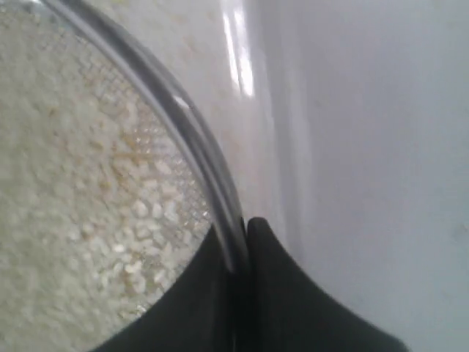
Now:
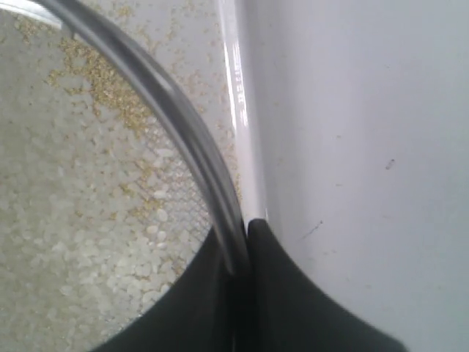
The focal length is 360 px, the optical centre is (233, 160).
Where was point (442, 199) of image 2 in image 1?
out of view
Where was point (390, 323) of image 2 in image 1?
out of view
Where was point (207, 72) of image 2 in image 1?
[209, 117]
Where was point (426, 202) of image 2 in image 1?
out of view
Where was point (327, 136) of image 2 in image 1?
[379, 199]
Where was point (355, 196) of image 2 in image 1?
[418, 277]
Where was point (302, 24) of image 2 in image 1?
[340, 44]
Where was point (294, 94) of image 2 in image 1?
[330, 142]
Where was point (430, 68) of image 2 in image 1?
out of view
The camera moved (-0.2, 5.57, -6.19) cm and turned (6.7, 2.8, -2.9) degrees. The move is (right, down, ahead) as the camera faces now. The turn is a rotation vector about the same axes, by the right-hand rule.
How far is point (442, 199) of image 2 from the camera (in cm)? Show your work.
In image 1: out of view, so can't triangulate
Depth ≈ 21.9 cm
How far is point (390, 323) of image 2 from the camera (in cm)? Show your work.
In image 1: out of view, so can't triangulate
Depth ≈ 22.6 cm
